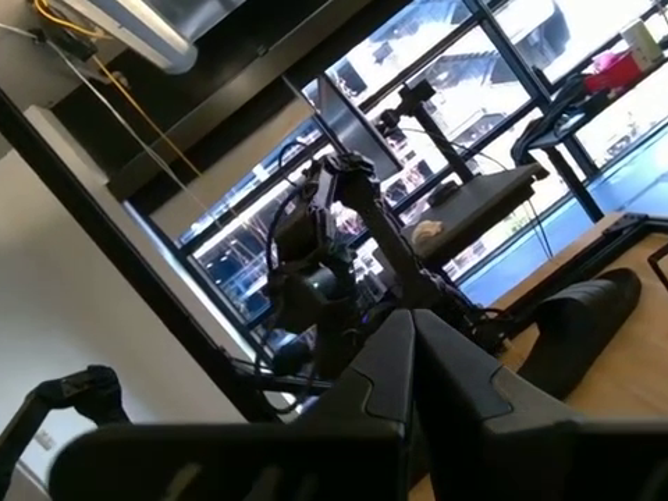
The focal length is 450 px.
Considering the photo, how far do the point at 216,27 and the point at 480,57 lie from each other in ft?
6.518

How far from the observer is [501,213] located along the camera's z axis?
105.3cm

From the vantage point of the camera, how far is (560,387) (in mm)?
522

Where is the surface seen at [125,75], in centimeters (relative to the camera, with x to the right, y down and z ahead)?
(-152.2, -128.5, 344.0)

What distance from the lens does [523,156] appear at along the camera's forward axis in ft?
8.450

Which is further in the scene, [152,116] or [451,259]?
[152,116]

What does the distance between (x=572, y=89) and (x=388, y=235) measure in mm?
2179

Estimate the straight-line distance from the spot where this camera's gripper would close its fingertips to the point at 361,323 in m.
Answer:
0.437

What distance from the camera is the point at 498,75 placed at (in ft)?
11.121

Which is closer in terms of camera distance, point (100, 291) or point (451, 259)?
point (451, 259)

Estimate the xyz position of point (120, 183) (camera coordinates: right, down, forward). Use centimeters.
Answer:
(-160.5, -51.0, 354.6)

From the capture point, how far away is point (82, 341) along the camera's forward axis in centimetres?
313.1

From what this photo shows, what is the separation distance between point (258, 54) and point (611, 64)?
2.363 meters

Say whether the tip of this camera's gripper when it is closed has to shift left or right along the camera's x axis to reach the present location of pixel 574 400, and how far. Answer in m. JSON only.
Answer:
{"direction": "right", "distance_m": 0.268}

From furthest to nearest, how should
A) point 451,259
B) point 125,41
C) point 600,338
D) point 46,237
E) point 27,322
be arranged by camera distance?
point 46,237
point 27,322
point 125,41
point 451,259
point 600,338

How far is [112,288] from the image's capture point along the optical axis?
3.461m

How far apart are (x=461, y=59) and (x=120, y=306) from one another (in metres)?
3.155

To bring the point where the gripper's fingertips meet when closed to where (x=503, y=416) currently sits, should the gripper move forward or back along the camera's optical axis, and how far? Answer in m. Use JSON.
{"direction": "back", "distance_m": 0.050}

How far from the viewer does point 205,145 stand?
352.4 centimetres

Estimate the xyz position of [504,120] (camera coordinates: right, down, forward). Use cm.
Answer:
(133.1, -101.4, 341.0)

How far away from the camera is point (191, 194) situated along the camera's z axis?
140.78 inches

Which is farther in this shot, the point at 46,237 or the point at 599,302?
the point at 46,237

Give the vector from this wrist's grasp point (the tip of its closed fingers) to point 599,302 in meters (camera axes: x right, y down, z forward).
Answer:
(0.325, 0.050, 0.451)

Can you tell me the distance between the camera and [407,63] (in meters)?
3.399

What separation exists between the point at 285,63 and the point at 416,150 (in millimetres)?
1172

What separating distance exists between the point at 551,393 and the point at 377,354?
1.747ft

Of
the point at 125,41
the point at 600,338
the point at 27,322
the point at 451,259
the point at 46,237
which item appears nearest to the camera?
the point at 600,338
